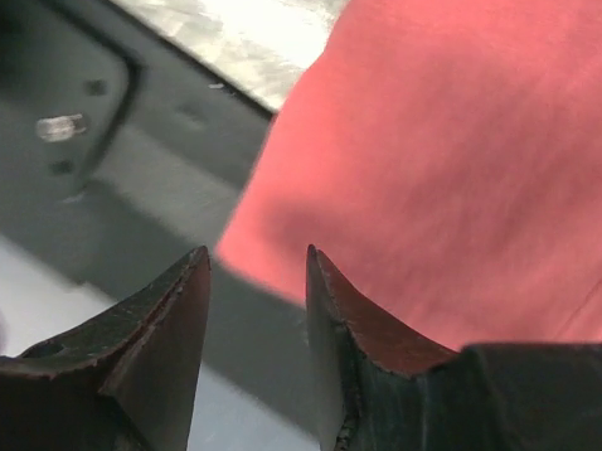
What distance is the red cloth near x=466, y=151 from the camera at? I need it in inches.
about 6.7 inches
lateral offset of the red cloth near x=466, y=151 from the gripper fingers? I need it in inches.
2.8 inches to the right
